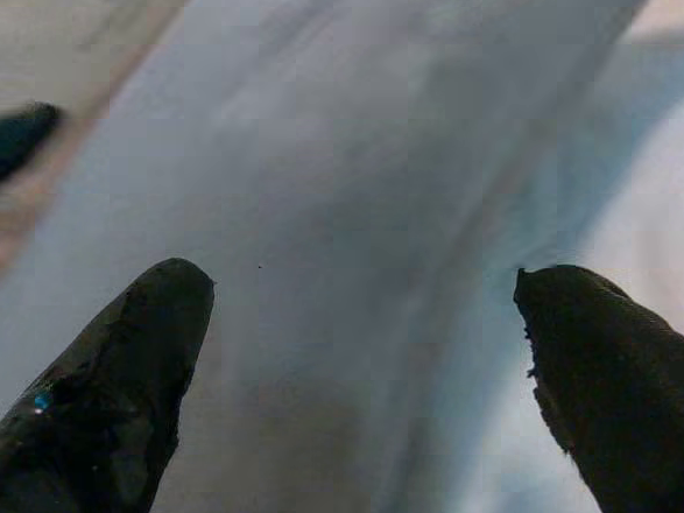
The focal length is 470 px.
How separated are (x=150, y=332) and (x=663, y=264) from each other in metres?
0.20

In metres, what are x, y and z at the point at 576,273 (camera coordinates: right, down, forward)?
(0.045, 0.003, 0.093)

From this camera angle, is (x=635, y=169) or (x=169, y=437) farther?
(x=635, y=169)

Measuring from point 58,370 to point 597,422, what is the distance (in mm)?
78

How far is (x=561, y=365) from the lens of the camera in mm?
85

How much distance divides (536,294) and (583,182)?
0.17 m

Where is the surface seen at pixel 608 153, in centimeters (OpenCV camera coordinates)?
(13.3, -5.1, 23.9)

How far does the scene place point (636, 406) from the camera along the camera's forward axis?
0.07 metres

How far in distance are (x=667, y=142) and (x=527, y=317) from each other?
185 mm

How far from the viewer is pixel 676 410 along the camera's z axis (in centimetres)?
6.3

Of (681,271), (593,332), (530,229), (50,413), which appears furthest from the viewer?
(530,229)

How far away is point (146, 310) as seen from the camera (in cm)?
7.7

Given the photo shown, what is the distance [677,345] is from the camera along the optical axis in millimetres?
70

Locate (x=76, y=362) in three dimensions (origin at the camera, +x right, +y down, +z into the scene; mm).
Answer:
(-36, 14, 63)

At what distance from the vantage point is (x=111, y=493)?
0.06 meters

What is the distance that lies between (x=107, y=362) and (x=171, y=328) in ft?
0.05

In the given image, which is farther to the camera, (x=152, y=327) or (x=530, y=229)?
(x=530, y=229)

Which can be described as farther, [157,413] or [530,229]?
[530,229]

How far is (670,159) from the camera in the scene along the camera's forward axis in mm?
222

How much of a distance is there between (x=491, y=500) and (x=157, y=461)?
0.473 feet

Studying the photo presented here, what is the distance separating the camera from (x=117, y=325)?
70mm

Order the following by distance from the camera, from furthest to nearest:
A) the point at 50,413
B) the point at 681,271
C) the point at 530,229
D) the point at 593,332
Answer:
the point at 530,229 → the point at 681,271 → the point at 593,332 → the point at 50,413

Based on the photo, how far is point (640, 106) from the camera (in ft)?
0.80
